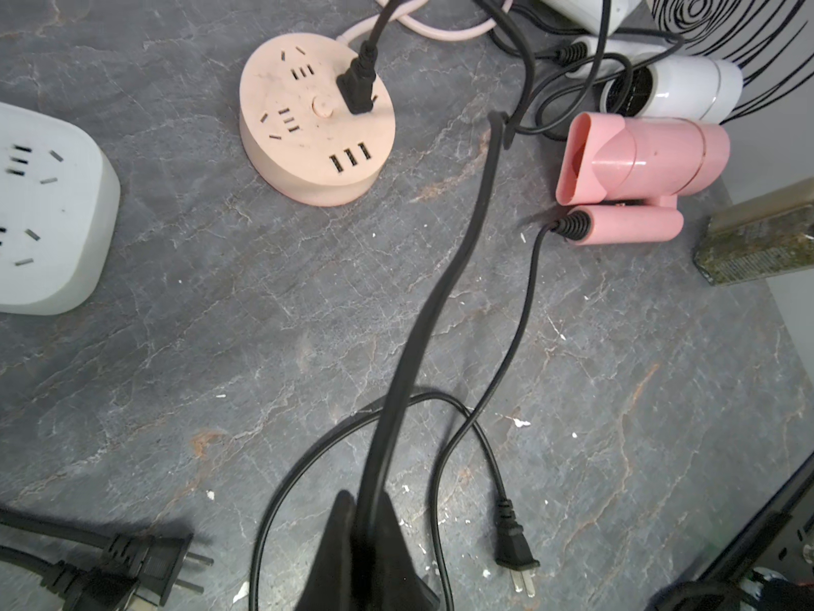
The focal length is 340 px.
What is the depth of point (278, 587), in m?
0.203
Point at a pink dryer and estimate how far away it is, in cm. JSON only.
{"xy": [640, 158], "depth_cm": 28.9}
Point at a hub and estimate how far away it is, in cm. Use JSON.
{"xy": [300, 158], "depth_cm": 22.4}
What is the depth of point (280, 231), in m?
0.241
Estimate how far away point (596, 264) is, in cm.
33.2
